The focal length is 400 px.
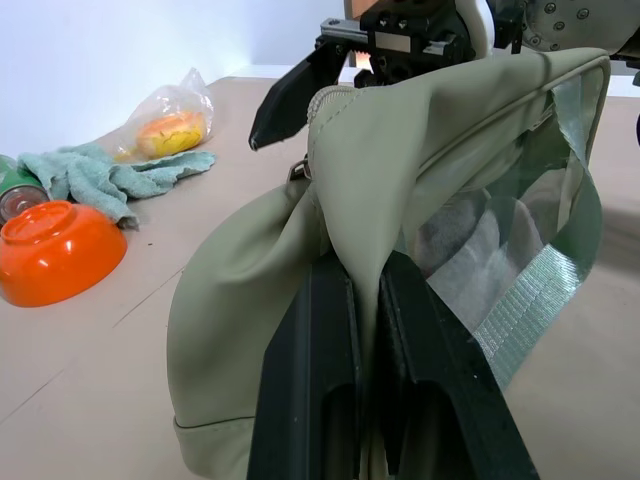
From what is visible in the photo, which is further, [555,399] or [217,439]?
[555,399]

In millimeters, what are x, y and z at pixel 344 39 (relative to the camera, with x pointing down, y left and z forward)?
(-104, -13, 204)

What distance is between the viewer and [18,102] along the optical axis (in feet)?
1.73

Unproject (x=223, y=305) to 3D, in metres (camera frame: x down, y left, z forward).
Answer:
(0.017, 0.025, 0.100)

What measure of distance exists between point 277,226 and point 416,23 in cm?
13.3

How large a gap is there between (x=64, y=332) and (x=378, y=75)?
0.933 ft

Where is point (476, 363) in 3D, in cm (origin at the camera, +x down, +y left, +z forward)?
(1.9, -2.4, 6.1)

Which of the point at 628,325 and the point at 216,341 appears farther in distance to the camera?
the point at 628,325

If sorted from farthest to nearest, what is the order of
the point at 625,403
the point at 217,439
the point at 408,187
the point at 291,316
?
the point at 625,403, the point at 217,439, the point at 408,187, the point at 291,316

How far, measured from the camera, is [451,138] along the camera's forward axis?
0.11 meters

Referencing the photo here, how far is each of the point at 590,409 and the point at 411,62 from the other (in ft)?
0.63

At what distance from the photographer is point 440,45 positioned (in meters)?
0.18

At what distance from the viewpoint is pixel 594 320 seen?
8.98 inches

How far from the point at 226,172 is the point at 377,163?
0.40 meters

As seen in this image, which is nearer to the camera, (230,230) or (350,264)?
(350,264)

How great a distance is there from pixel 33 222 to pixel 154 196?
0.13 metres

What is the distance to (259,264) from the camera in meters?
0.10

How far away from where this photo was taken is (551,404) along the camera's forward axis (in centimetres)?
19.4

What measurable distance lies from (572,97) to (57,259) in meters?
0.36

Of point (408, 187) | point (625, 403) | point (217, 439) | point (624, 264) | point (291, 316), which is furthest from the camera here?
point (624, 264)

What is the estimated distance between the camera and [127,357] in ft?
0.86

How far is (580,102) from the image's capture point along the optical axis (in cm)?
16.0

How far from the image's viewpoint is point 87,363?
0.863ft
